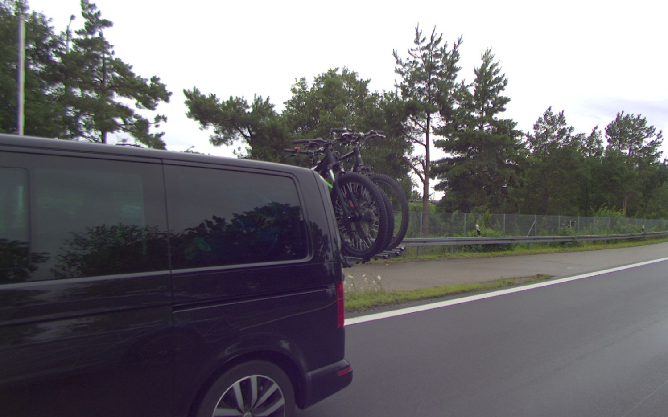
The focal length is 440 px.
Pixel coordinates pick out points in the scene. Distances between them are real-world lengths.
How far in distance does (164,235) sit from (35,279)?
1.98 ft

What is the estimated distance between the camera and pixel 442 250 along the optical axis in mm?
18576

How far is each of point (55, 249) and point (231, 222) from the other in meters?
0.88

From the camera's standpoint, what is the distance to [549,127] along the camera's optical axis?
109ft

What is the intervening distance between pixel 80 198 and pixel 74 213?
0.08 m

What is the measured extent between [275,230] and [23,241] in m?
1.26

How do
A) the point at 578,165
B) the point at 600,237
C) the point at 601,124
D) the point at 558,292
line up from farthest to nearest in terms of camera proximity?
the point at 601,124, the point at 578,165, the point at 600,237, the point at 558,292

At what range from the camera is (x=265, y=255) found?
8.90 ft

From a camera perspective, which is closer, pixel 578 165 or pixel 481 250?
pixel 481 250

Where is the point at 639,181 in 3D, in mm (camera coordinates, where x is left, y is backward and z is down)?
(-33542, -47175, -2889)

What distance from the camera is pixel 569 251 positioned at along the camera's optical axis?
70.4 ft

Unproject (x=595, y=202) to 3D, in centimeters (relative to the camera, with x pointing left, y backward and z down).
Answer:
(-2493, -4114, -49)

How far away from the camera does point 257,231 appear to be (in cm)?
274

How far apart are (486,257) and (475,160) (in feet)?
33.0

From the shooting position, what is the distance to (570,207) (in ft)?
118

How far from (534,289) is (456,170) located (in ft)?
55.0

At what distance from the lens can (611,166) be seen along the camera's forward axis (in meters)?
39.3

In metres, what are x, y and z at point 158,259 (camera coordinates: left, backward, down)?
(0.90, -2.31, 0.25)

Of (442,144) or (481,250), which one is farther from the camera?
(442,144)

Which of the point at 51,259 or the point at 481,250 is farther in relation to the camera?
the point at 481,250

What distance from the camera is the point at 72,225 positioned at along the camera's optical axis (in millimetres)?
2069

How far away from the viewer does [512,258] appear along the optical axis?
57.1 feet

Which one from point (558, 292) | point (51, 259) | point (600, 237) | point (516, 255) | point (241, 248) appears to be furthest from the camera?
point (600, 237)
